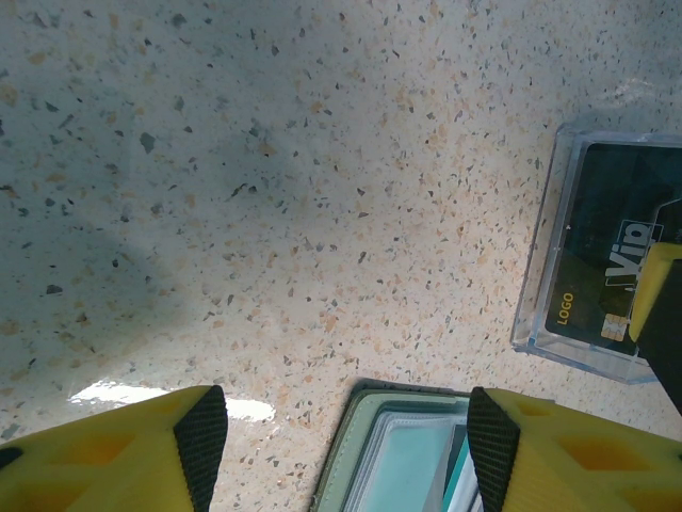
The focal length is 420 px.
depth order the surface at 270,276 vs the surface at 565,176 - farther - the surface at 565,176
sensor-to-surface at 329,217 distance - 0.130 m
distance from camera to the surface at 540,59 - 0.166 m
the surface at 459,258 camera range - 0.167 m
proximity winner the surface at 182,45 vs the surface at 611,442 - the surface at 611,442
